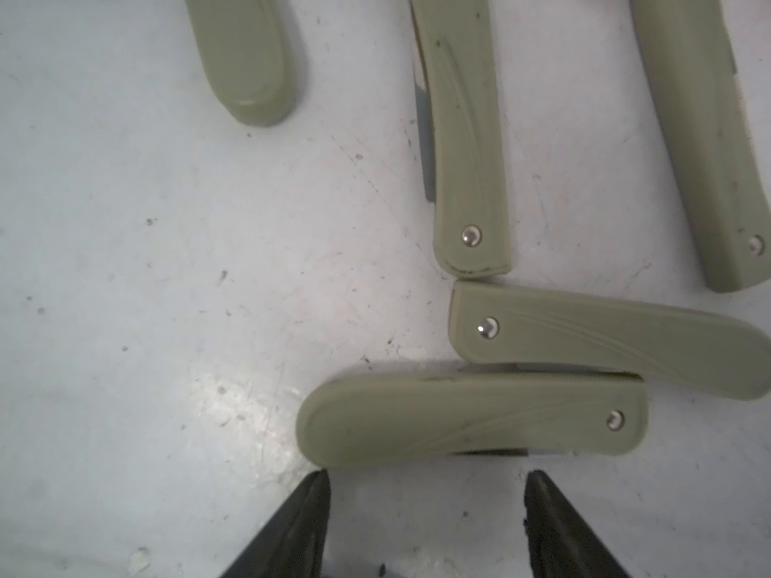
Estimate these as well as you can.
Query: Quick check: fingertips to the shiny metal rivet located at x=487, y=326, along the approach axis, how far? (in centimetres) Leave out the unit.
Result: 1.8
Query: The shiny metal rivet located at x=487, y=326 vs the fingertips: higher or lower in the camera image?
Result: higher
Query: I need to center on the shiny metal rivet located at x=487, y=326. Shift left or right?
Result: right
